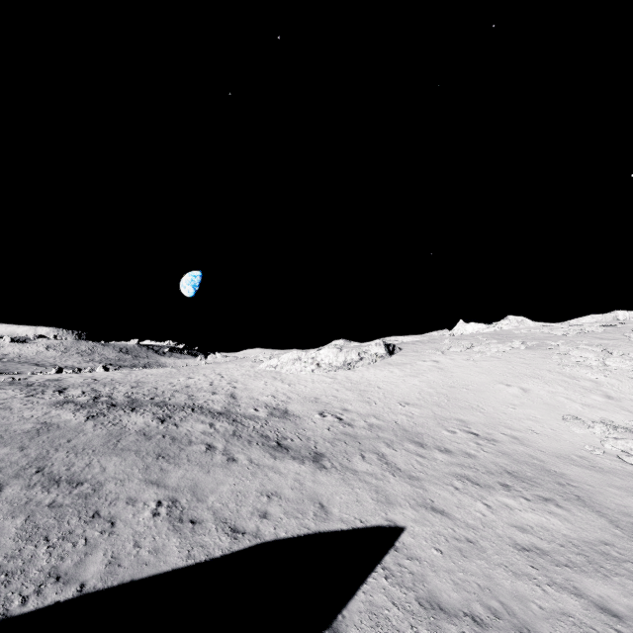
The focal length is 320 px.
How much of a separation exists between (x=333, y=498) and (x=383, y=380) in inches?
702

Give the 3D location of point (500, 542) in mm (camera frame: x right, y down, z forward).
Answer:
(5528, 6772, 9484)

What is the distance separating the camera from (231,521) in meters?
9.45

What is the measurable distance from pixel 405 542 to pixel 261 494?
489 centimetres

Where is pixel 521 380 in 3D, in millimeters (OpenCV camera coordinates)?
(15958, 4960, 24609)

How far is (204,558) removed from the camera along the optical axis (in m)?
7.93

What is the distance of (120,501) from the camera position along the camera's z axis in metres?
9.78

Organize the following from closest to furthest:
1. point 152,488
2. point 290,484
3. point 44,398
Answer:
point 152,488, point 290,484, point 44,398

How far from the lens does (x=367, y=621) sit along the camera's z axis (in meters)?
6.64

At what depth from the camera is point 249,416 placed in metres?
19.6

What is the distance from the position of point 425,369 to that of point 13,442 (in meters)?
28.1

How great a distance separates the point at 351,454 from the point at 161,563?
9.14m

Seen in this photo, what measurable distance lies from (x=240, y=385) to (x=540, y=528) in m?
24.0

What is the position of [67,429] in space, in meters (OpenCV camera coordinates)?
(-11.88, 5.41, 15.11)

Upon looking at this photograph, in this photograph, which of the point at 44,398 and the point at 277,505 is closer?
the point at 277,505

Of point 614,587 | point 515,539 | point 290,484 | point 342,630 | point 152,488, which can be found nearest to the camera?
point 342,630

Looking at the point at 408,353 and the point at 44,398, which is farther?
the point at 408,353

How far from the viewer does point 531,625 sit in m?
6.77

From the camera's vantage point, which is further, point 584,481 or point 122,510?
point 584,481

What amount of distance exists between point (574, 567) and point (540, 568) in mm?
997

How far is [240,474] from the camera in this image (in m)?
12.3

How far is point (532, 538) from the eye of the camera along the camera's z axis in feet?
32.0

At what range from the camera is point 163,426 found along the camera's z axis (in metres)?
16.9
